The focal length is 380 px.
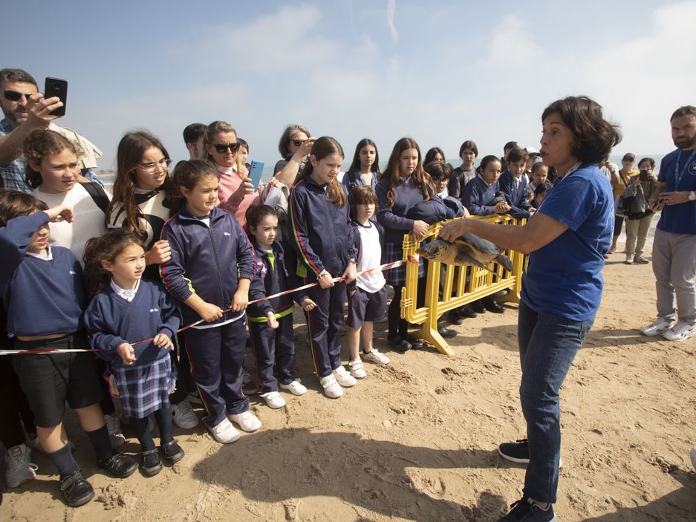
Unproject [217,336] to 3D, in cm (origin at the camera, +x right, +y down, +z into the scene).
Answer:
(-95, 55, 277)

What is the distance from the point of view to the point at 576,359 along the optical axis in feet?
13.3

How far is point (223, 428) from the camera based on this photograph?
2.91 metres

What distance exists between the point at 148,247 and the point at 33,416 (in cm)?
153

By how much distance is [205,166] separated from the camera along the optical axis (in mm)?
2659

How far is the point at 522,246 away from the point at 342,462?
6.30 feet

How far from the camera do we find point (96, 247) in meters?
2.35

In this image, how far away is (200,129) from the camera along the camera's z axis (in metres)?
4.25

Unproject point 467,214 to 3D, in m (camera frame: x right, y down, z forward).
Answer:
(1.45, -0.56, 4.51)

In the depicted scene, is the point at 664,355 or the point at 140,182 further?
the point at 664,355

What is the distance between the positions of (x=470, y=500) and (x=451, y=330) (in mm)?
2519

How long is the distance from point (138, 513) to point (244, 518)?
654mm

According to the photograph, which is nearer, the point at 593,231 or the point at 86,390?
the point at 593,231

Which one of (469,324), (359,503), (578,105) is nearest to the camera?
(578,105)

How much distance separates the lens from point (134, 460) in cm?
268

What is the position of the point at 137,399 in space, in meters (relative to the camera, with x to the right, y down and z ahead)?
(-1.35, 0.89, 2.44)

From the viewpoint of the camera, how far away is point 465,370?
384cm

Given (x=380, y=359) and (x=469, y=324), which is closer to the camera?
(x=380, y=359)

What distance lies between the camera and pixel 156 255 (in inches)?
97.5

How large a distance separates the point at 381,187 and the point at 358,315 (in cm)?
145

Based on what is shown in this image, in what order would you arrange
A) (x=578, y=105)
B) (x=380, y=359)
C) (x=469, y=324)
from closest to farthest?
(x=578, y=105), (x=380, y=359), (x=469, y=324)

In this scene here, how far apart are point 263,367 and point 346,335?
64.2 inches

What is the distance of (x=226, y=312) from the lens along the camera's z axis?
2.77 meters
